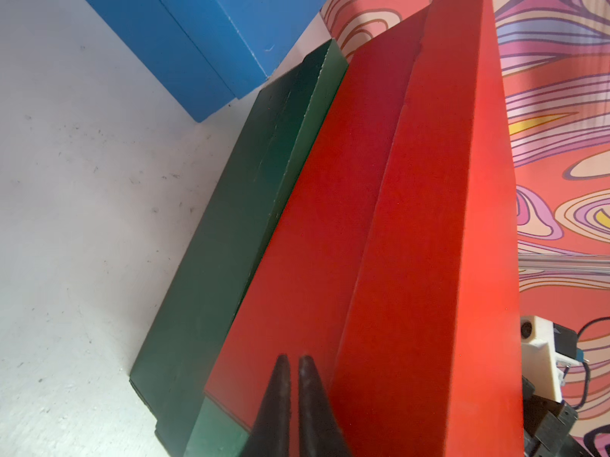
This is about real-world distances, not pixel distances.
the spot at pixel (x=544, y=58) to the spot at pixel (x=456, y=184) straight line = 54 centimeters
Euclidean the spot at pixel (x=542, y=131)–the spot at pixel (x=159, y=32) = 68 centimeters
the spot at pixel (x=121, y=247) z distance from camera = 21 centimeters
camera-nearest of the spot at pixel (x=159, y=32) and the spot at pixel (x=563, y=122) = The spot at pixel (x=159, y=32)
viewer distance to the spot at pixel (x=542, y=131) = 53 centimeters
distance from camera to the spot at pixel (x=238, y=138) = 30 centimeters
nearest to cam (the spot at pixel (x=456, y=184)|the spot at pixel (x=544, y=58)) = The spot at pixel (x=456, y=184)
